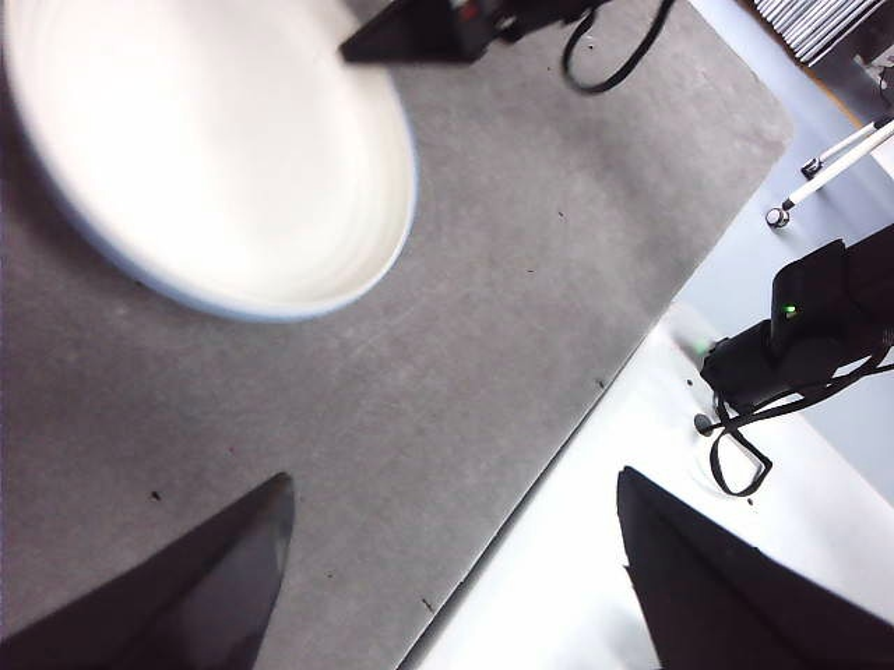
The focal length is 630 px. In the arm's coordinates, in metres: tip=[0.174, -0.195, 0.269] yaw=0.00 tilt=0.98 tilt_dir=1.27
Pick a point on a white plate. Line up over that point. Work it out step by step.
White plate: pixel (233, 164)
Where the gripper would land: (261, 641)
Error right in the image ≈ -0.062 m
Error up in the image ≈ 0.222 m
Image right, in the arm's axes = (cos(yaw), sin(yaw)) = (cos(0.00), sin(0.00)) = (1.000, 0.000)
Image up, in the arm's axes = (-sin(yaw), cos(yaw)) = (0.000, 1.000)
Move = error right × image right + error up × image up = -0.062 × (1.000, 0.000) + 0.222 × (0.000, 1.000) = (-0.062, 0.222) m
Target = tip + move = (0.174, -0.195) + (-0.062, 0.222) = (0.112, 0.027) m
Distance to move = √((-0.062)² + 0.222²) = 0.230 m
Already lined up (within 0.02 m)? 0.230 ≥ 0.02, so no
